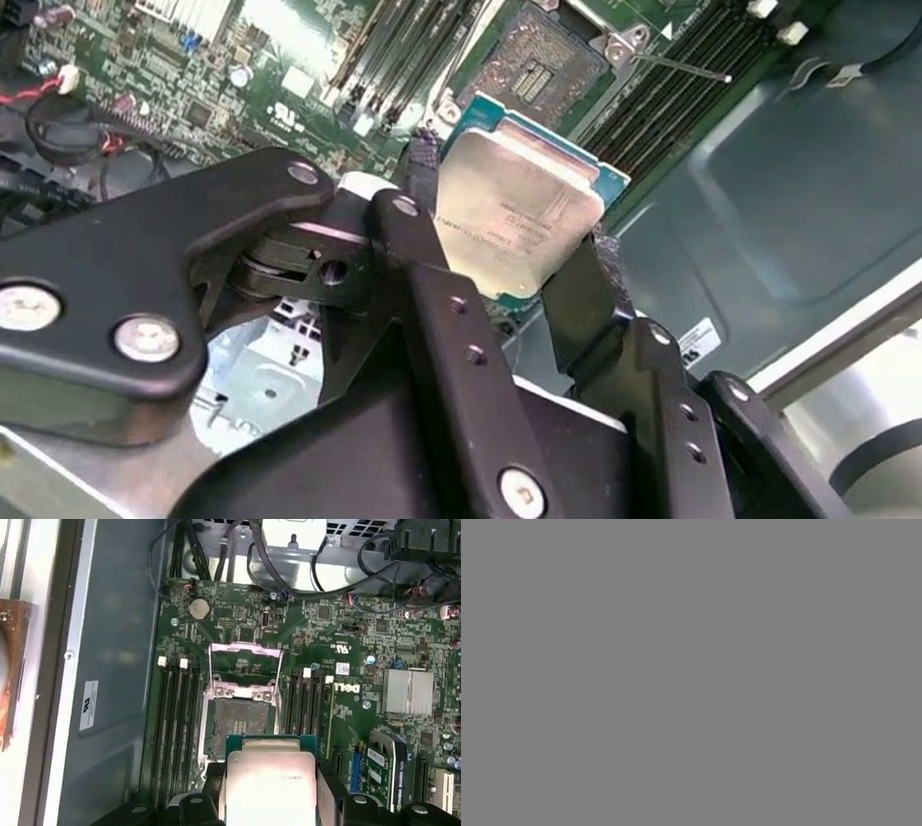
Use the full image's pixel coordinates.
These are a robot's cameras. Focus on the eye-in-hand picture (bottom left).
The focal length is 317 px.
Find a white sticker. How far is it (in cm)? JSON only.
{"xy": [88, 706], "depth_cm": 19.8}
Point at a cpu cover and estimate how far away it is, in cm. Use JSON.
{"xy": [244, 650], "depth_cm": 31.3}
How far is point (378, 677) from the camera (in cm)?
30.9
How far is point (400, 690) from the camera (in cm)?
29.8
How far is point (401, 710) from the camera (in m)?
0.296
